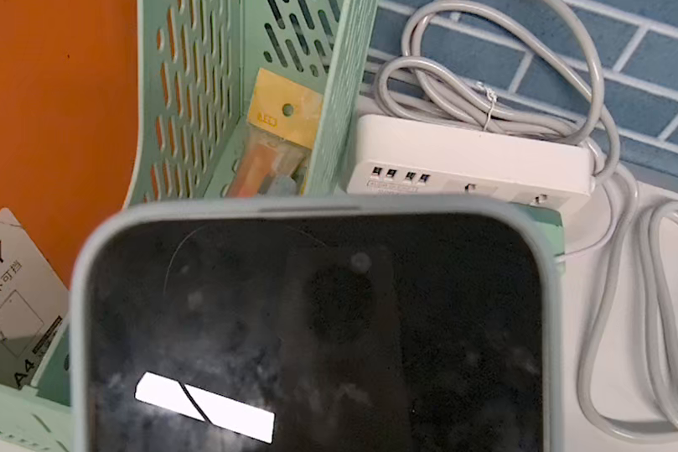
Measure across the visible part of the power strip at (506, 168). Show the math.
Real span ≈ 15.8 cm
Endpoints: (355, 152), (592, 177)
Apparent span = √((592 − 355)² + (177 − 152)²) = 238 px
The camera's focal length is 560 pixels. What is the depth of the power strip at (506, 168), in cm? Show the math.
Distance from the camera = focal length × real span ÷ apparent span = 560 × 15.8 ÷ 238 = 37.2 cm
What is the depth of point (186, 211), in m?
0.08
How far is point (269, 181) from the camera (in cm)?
37.0
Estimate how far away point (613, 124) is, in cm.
41.2
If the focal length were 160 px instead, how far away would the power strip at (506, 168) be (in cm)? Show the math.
Distance from the camera = focal length × real span ÷ apparent span = 160 × 15.8 ÷ 238 = 10.6 cm
